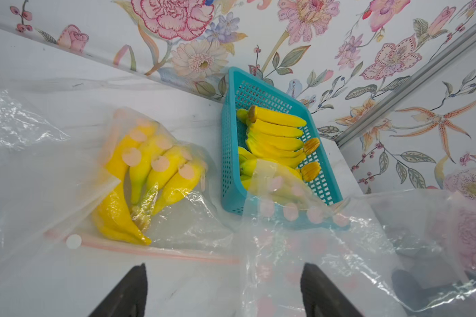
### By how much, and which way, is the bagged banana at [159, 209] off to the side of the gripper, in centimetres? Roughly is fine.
9 centimetres left

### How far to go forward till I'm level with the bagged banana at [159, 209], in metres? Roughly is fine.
0.18 metres

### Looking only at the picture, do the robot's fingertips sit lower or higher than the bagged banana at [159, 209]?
lower

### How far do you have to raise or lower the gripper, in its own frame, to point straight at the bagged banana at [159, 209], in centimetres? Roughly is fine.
12 centimetres down

